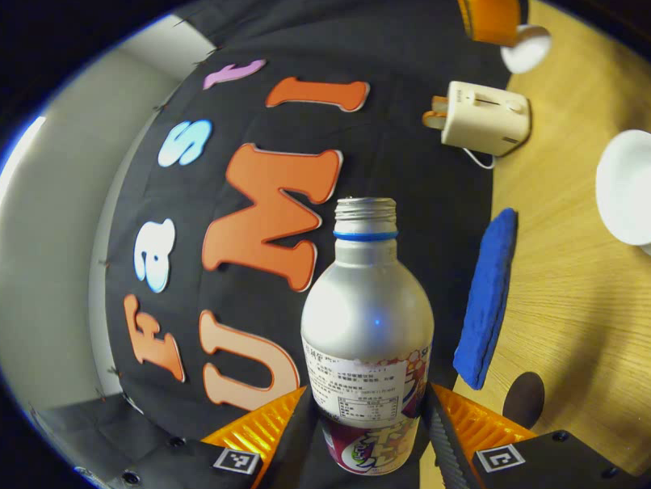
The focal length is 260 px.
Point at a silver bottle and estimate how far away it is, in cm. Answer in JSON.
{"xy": [366, 324], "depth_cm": 9.1}
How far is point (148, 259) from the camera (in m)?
0.577
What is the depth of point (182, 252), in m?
0.559
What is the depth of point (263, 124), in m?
0.550
